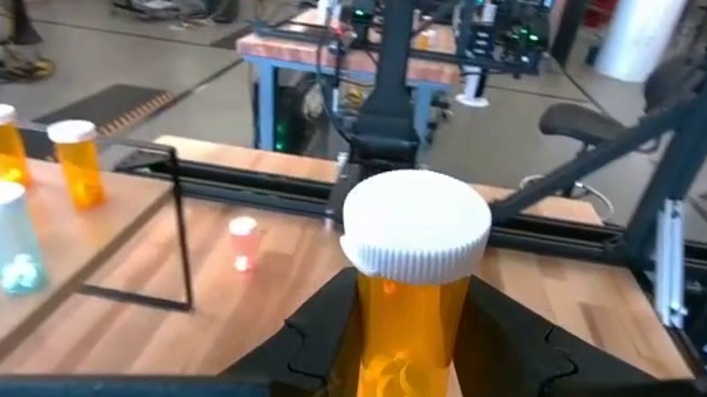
Estimate how far from the lens the orange medicine bottle seen at (408,322) is.
1: 0.08 meters
2: 0.04 meters
1: 0.08 meters
How much distance separates the camera from the spot at pixel (445,147)?
1: 0.89 meters
2: 5.47 meters
3: 2.99 meters
4: 1.63 meters
3: 2.99 meters
Depth of the spot at pixel (635,97) from the viewer?
1: 2.01 meters
2: 0.96 meters
3: 0.46 meters
4: 4.20 meters
4: 4.20 meters
depth check: the spot at pixel (78,17) vs the spot at pixel (528,364), which is farther
1: the spot at pixel (528,364)
2: the spot at pixel (78,17)
2: the spot at pixel (78,17)
Camera distance of the spot at pixel (52,223)?
1: 0.16 meters
2: 0.32 meters
2: 0.32 meters
how far away is the spot at pixel (319,166) from the camera in this shot
1: 0.76 meters
2: 1.25 meters
3: 0.46 meters
4: 0.28 meters
1: 0.76 meters
depth from camera for the spot at pixel (156,30)
1: 2.83 meters
2: 5.01 meters
2: 5.01 meters
